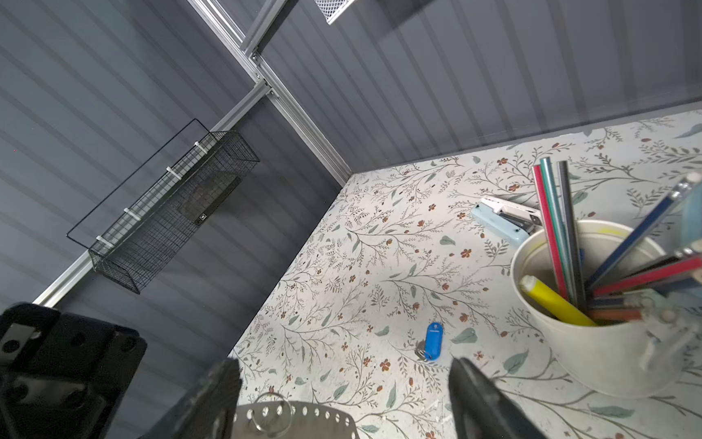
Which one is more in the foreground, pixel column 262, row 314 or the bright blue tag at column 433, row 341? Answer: the bright blue tag at column 433, row 341
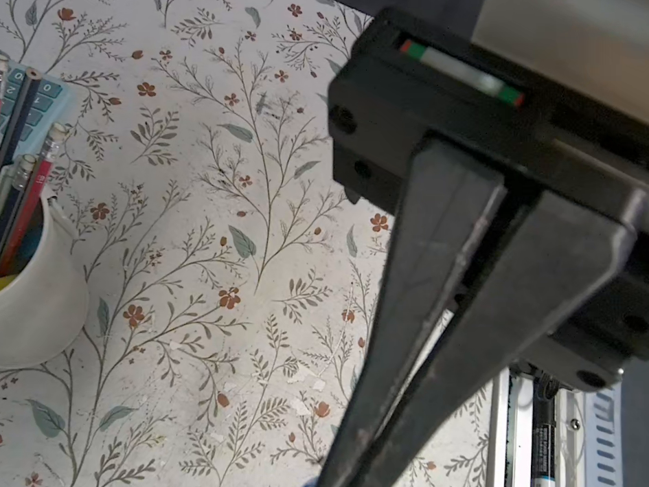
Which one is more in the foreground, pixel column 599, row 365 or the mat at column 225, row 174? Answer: pixel column 599, row 365
